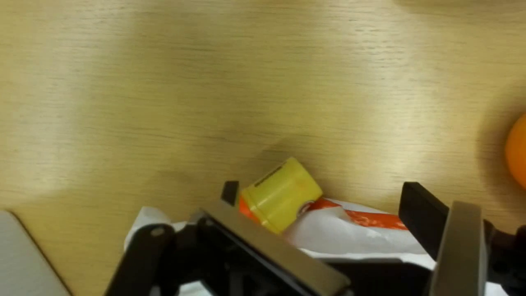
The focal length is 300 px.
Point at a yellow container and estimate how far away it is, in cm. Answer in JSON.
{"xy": [286, 195], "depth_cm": 21.2}
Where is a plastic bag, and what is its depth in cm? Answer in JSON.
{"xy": [357, 237], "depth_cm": 20.8}
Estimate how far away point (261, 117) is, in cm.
24.8
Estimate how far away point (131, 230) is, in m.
0.256
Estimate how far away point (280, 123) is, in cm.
24.7
